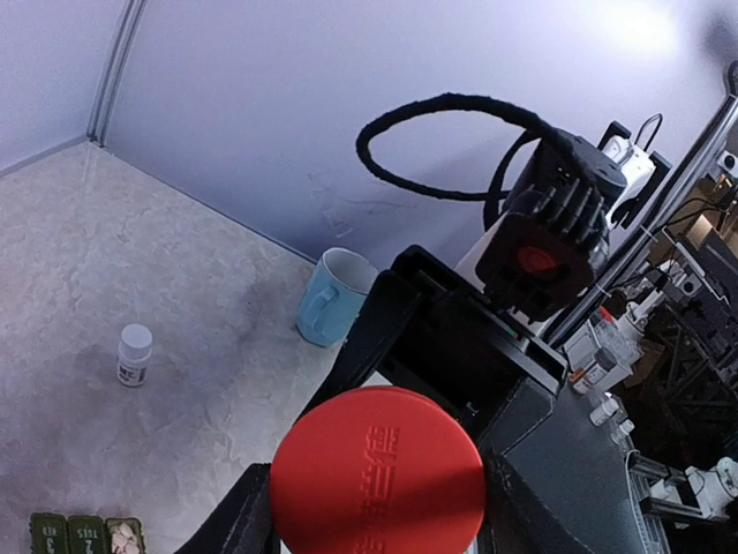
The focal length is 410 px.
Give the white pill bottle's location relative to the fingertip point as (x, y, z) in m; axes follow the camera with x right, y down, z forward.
-0.209, 0.005, 0.225
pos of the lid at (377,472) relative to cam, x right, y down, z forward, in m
0.001, 0.039, 0.076
